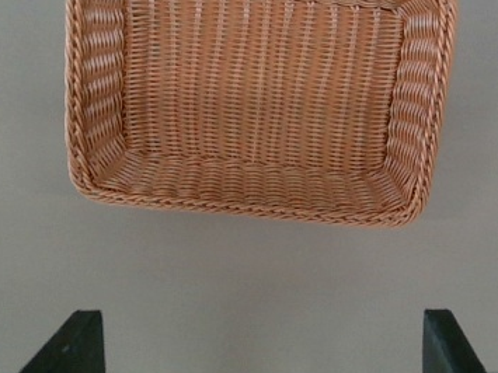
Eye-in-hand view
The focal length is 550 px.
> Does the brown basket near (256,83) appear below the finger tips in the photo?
No.
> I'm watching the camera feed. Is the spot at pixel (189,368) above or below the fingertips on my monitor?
Below.
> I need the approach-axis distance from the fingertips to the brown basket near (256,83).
About 39.0 centimeters.
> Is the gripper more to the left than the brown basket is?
No.
